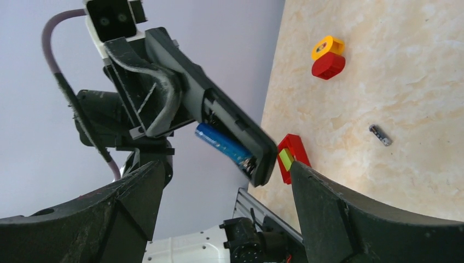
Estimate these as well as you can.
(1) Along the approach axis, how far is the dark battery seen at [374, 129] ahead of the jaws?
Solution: The dark battery seen at [374, 129] is 17 cm ahead.
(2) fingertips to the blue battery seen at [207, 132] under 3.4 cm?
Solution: yep
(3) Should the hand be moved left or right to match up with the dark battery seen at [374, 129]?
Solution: Hmm, right.
